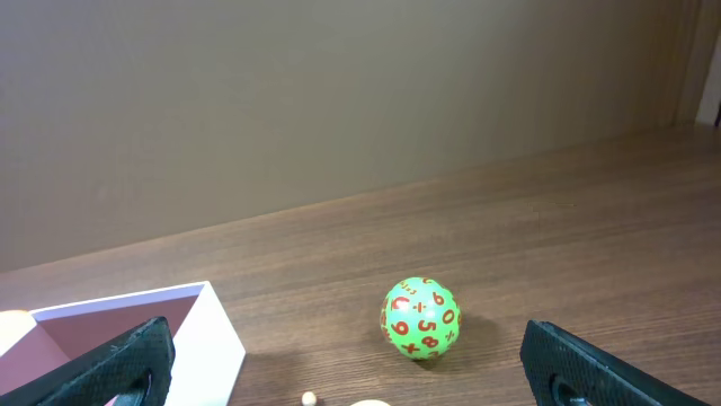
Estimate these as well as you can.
If I wanted my jaws lined up with the green ball at [421, 310], how far would I slide sideways?
Should be 4.8 centimetres to the right.
Depth estimate for the green ball at [421, 310], please.
It's about 27.7 centimetres away.
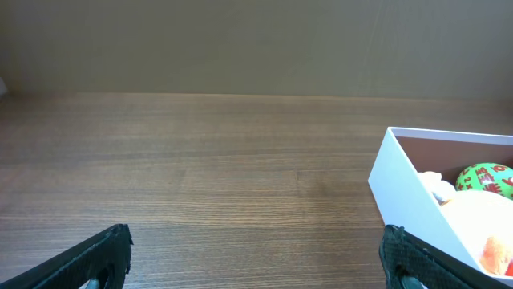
If I wanted my jaws lined up with the green ball at [486, 176], how far would I slide sideways?
Should be 26.8 centimetres to the right.
Depth estimate for the green ball at [486, 176], please.
It's about 29.9 centimetres away.
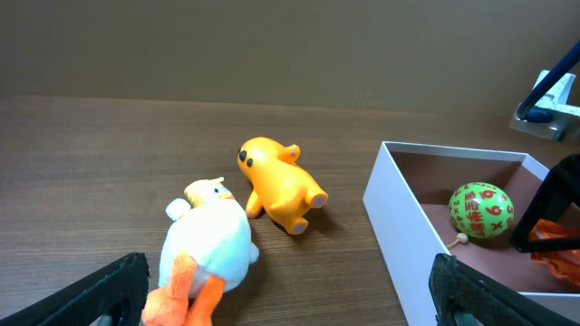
If I wanted my jaws lined up with the green ball at [480, 203], how far would I slide sideways?
Should be 21.2 centimetres to the right.
Depth estimate for the green ball at [480, 203], please.
It's about 32.5 centimetres away.
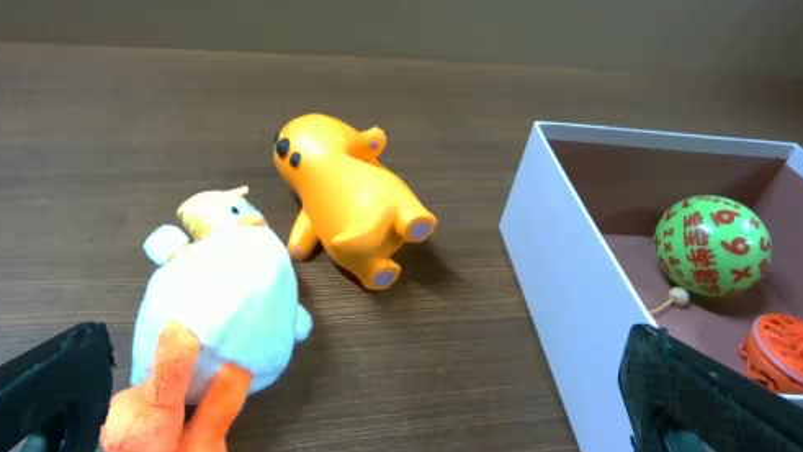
If I wanted my jaws lined up with the green ball at [712, 233], how far would I slide sideways?
Should be 21.1 centimetres to the right.
Depth estimate for the green ball at [712, 233], please.
It's about 32.4 centimetres away.
